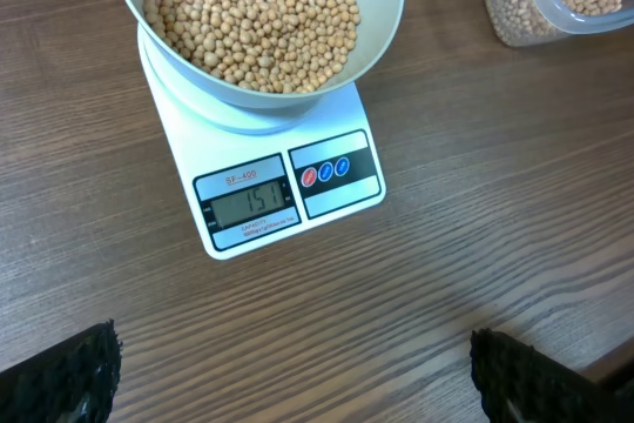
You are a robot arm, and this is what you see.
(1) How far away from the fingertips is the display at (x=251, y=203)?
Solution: Close to 193 millimetres.
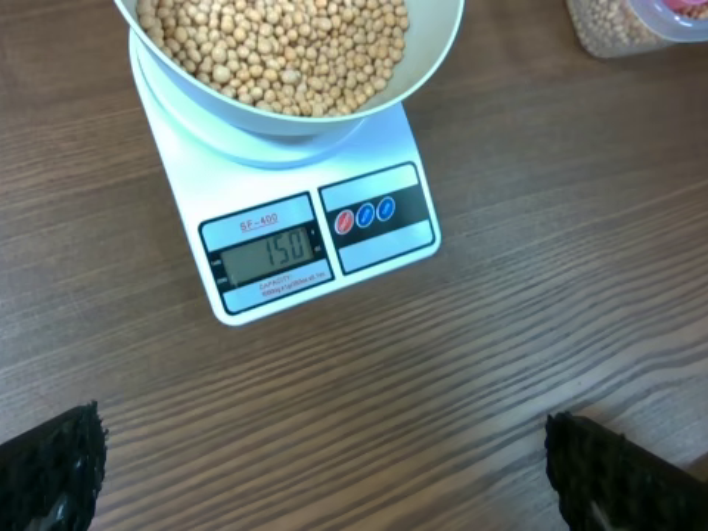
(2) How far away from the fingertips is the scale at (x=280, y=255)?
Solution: Close to 194 millimetres.
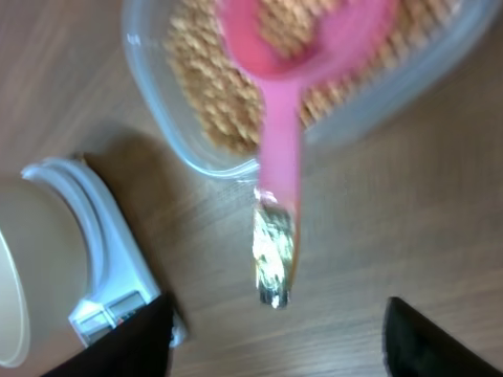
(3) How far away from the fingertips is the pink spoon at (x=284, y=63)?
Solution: Close to 109 millimetres.
